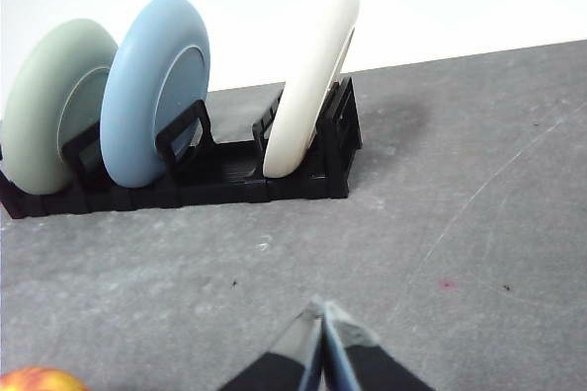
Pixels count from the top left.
<question>Would lifting the light blue plate at (159,73) straight up in the picture leave it on the right side of the image?
(A) yes
(B) no</question>
<answer>(B) no</answer>
<question>With x growing to the right, is centre_x minus the light blue plate at (159,73)'s x greater than zero?
(A) no
(B) yes</question>
<answer>(B) yes</answer>
